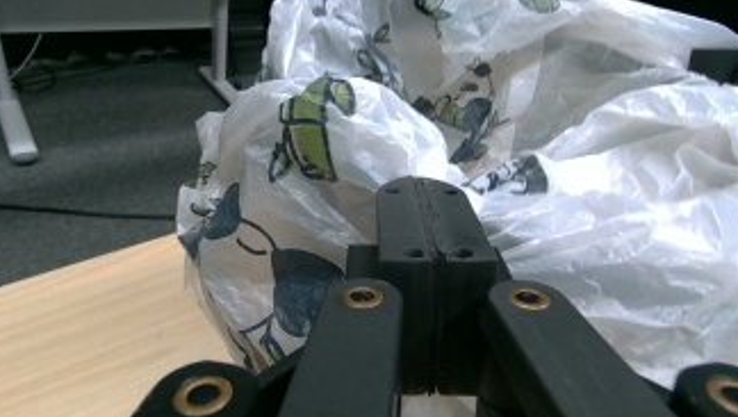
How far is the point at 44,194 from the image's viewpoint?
1.381 metres

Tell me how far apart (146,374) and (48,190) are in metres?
1.307

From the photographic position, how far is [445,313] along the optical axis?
8.1cm

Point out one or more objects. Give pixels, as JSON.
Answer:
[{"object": "bag", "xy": [531, 149]}]

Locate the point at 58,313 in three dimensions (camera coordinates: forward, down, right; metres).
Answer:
(0.364, 0.077, -0.227)

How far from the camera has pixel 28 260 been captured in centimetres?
119.2

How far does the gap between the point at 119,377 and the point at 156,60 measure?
2157 millimetres

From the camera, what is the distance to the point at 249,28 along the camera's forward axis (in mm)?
2494

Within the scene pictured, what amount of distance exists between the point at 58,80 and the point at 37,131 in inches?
15.05

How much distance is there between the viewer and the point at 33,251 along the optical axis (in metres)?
1.213

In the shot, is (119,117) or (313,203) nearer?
(313,203)

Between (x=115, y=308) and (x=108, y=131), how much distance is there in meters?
1.527

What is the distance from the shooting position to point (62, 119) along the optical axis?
1.683 metres

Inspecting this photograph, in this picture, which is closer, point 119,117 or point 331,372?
point 331,372

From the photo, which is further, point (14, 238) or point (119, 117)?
point (119, 117)

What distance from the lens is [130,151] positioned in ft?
5.329

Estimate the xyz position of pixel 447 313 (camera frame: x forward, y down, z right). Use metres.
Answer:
(0.081, 0.017, 0.013)

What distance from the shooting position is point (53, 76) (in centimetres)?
189.8
